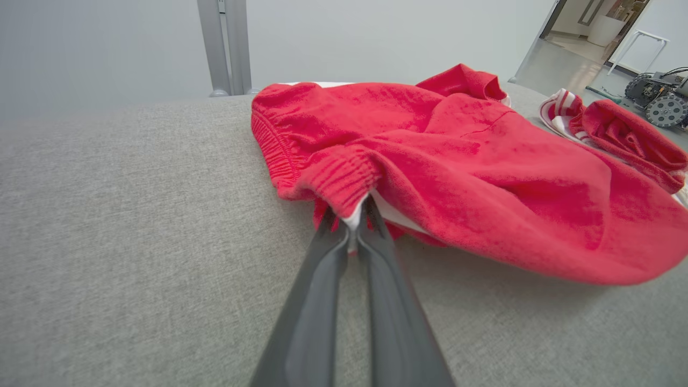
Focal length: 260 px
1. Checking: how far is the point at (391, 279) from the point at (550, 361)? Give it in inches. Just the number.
4.8
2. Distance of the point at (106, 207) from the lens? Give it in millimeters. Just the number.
143
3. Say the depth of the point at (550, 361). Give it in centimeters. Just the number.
12.3
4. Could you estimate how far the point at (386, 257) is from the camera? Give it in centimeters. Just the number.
7.3
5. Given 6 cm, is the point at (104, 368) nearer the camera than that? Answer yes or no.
No.
